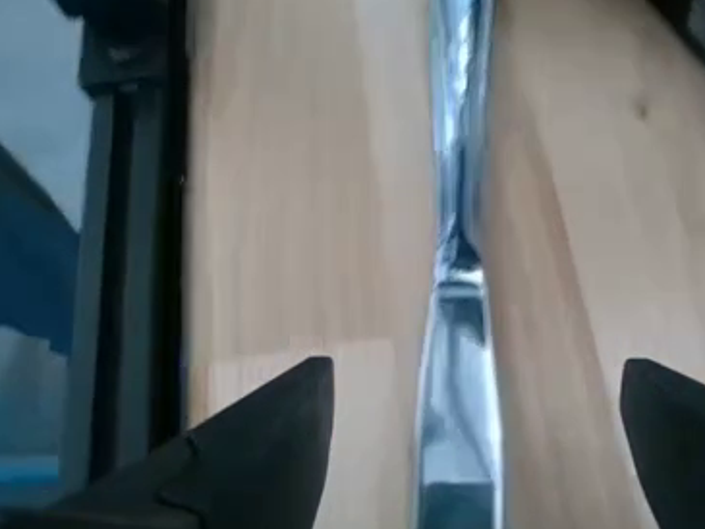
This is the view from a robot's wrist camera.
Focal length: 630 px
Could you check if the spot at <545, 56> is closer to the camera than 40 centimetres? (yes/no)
Yes.
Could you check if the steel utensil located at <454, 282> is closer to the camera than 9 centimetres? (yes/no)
No.
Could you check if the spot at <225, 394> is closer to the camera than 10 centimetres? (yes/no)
No.
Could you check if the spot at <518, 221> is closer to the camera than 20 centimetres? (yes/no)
Yes.
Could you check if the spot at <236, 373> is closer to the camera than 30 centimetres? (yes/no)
Yes.
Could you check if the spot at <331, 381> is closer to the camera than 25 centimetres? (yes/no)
Yes.
